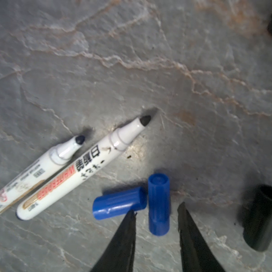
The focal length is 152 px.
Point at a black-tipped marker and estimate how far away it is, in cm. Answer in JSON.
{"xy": [69, 174], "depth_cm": 9.4}
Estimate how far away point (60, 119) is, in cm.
9.9
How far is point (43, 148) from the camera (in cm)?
10.8
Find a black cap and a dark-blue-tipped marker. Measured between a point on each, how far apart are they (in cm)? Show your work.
Black cap: at (264, 216), depth ~ 8.1 cm
Dark-blue-tipped marker: at (31, 181), depth ~ 10.1 cm
Difference across the image ~ 14.1 cm
Depth difference = 10.1 - 8.1 = 2.0 cm
Distance = sqrt(difference across the image**2 + depth difference**2) = sqrt(14.1**2 + 2.0**2) = 14.2 cm
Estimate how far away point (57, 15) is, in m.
0.08
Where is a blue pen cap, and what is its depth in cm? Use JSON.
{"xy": [158, 212], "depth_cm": 9.0}
